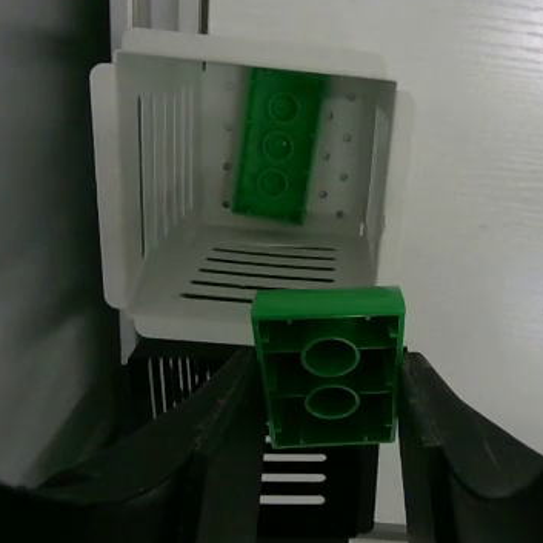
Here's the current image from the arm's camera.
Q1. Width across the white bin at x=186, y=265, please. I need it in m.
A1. ~0.083 m

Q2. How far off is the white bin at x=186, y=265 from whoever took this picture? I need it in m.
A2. ~0.222 m

